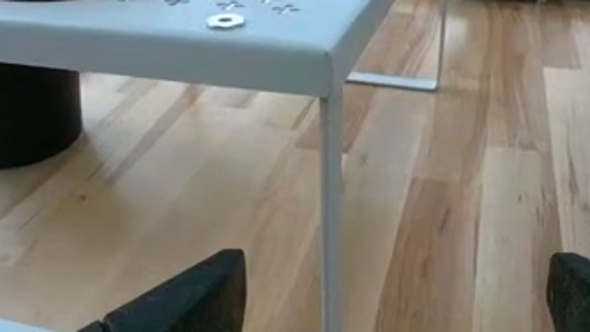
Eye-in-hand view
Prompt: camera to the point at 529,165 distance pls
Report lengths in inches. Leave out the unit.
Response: 14.2

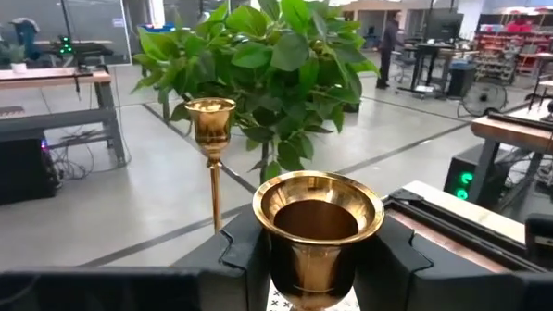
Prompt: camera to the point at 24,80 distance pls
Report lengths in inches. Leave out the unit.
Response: 91.6

